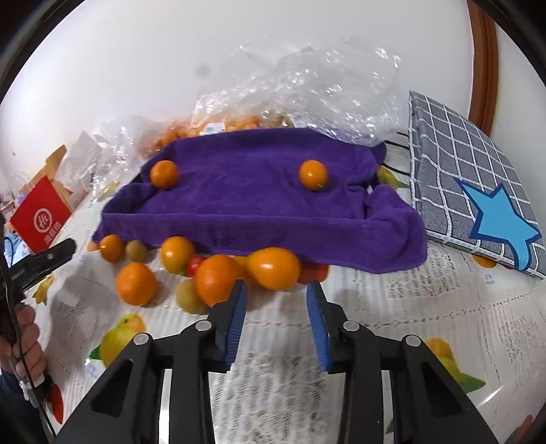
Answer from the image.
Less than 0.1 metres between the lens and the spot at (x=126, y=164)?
No
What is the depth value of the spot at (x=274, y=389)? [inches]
4.2
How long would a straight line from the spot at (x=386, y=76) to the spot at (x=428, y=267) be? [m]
0.255
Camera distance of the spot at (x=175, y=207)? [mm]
240
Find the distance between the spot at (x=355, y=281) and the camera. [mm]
156
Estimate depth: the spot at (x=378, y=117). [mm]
253
